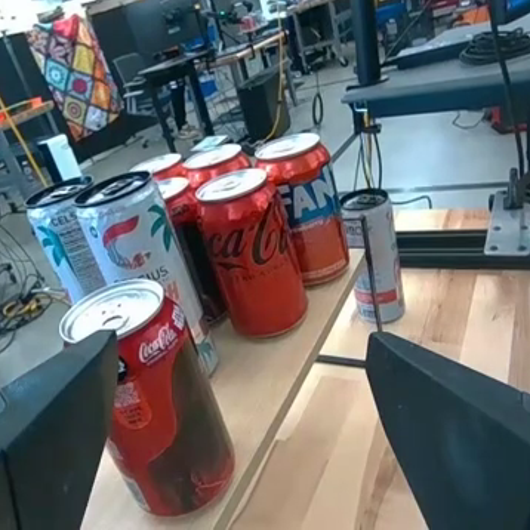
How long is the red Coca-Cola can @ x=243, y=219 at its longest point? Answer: 129 mm
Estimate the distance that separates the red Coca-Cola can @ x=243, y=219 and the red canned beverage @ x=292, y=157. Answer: 83 mm
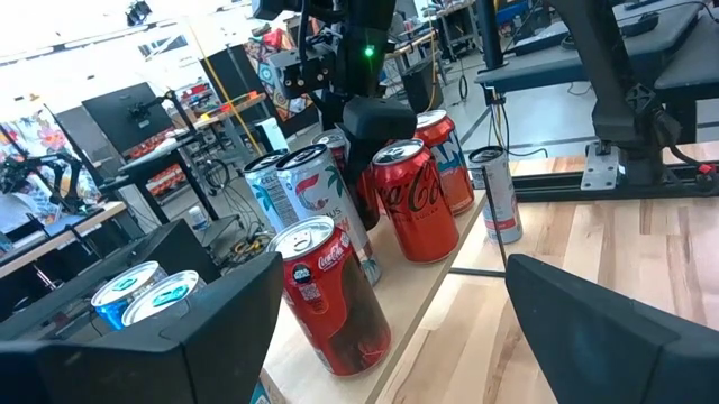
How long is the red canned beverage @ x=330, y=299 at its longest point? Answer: 126 mm
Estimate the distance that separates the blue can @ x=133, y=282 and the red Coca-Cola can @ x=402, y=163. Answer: 248 mm
